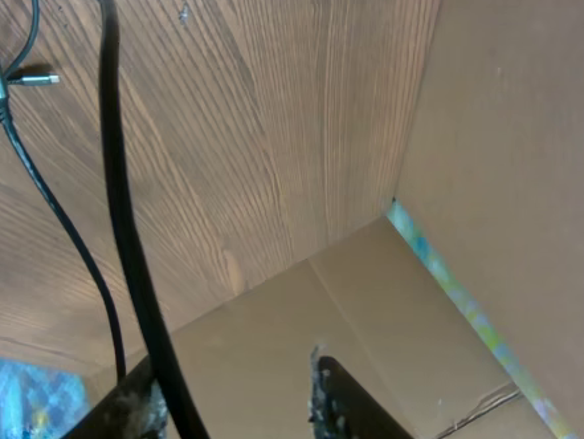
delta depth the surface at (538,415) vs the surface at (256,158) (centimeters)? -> In this image, the surface at (538,415) is behind the surface at (256,158) by roughly 24.8 cm.
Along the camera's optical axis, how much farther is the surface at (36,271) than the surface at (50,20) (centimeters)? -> Relative to the camera, the surface at (36,271) is deeper than the surface at (50,20) by 22.8 cm.
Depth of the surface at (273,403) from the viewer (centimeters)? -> From where the picture was taken, the surface at (273,403) is about 89.4 cm away.
